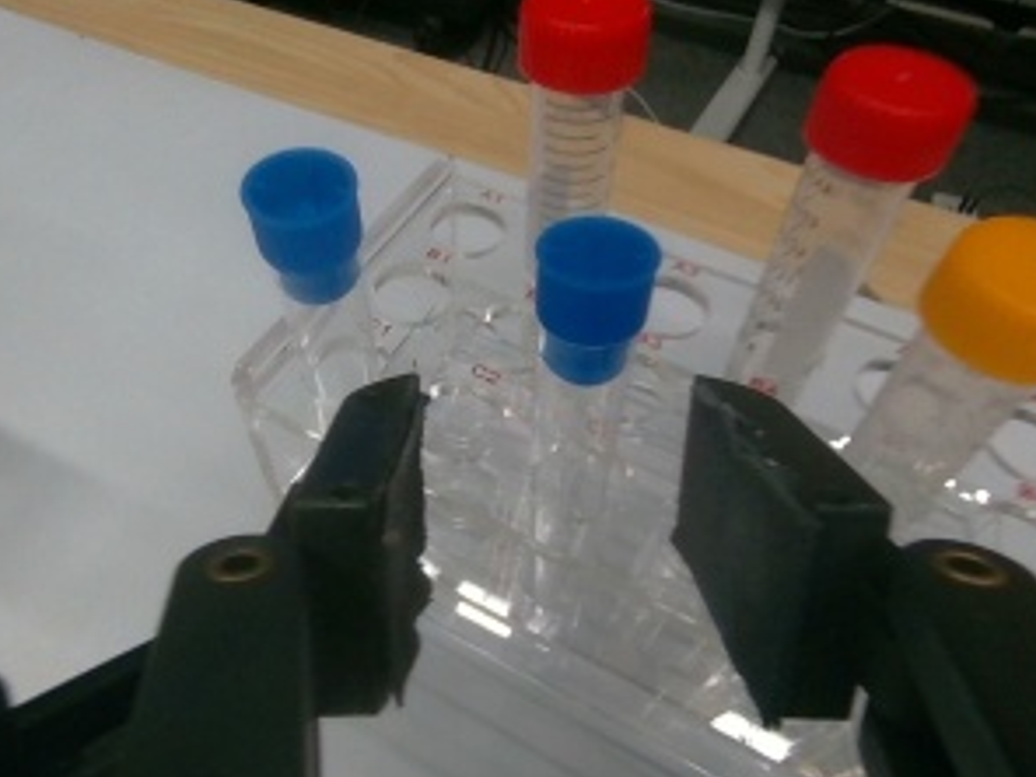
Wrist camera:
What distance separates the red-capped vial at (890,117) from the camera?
~10.5 cm
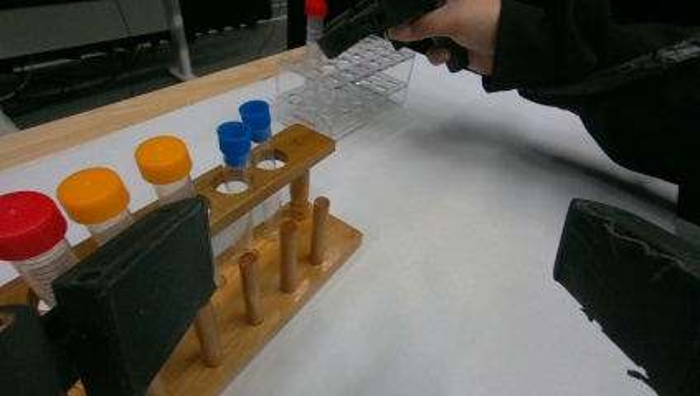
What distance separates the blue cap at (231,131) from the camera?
~17.9 cm
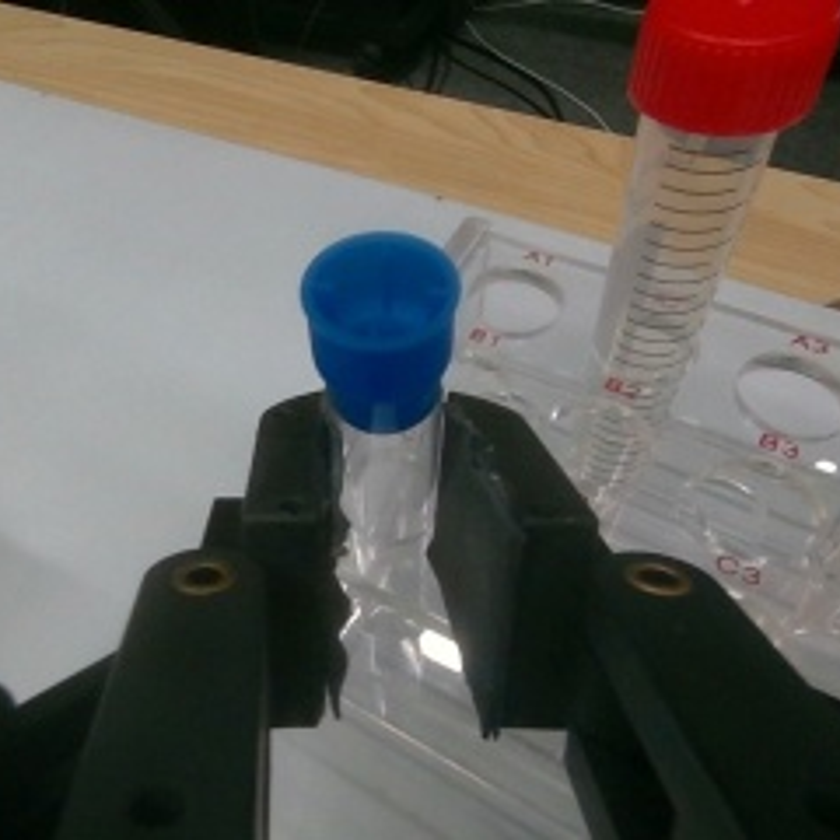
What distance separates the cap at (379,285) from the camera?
~7.2 cm
